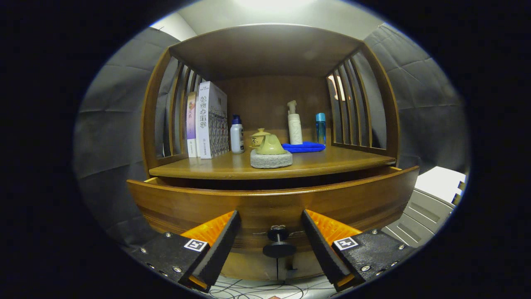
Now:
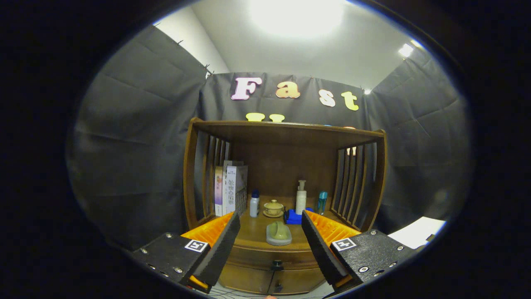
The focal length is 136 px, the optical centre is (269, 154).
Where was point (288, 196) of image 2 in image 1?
[278, 127]
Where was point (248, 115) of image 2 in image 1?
hidden
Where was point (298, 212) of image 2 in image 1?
[294, 142]
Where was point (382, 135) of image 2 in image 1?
[363, 42]
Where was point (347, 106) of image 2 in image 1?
hidden
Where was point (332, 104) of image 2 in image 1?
hidden
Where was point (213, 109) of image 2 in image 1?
hidden
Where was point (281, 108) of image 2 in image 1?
hidden
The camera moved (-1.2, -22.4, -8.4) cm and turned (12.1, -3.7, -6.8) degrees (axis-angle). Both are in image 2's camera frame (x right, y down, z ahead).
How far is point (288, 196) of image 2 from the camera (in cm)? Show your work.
In image 1: (278, 127)
Lens distortion: too large to triangulate
Estimated depth ≈ 61.6 cm
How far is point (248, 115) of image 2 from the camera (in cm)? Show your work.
In image 1: hidden, so can't triangulate
Estimated depth ≈ 112.2 cm
